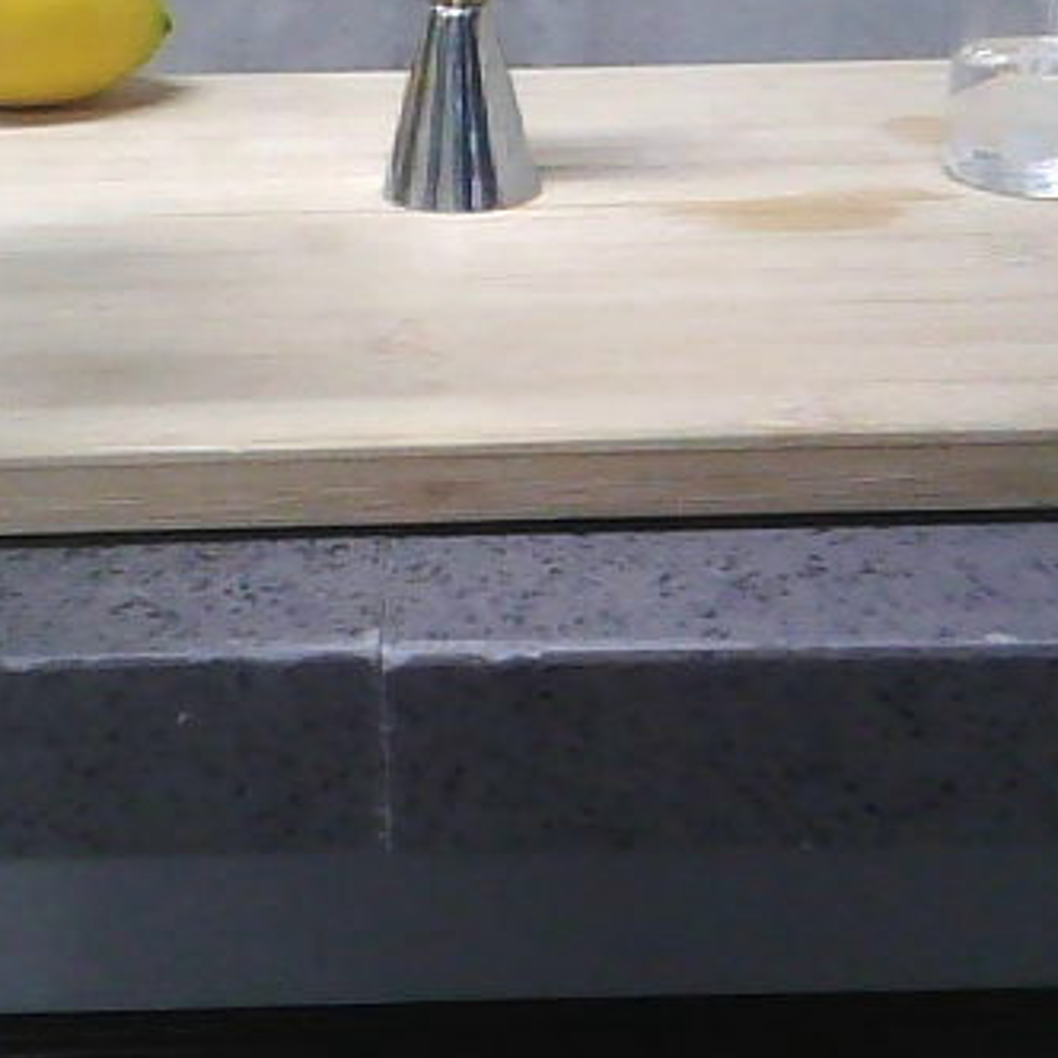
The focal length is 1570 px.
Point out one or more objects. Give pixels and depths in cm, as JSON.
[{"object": "glass measuring beaker", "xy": [1037, 109], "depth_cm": 37.3}]
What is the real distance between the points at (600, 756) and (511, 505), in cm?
4.6
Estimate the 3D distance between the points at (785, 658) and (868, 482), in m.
0.041
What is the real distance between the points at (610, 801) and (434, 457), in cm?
6.4
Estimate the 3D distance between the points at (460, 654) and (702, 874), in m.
0.076
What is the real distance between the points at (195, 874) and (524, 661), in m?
0.084
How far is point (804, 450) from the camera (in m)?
0.268
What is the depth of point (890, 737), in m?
0.249
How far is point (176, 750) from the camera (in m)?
0.249
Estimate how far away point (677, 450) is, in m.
0.268
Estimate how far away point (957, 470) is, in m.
0.270
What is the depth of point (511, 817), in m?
0.254
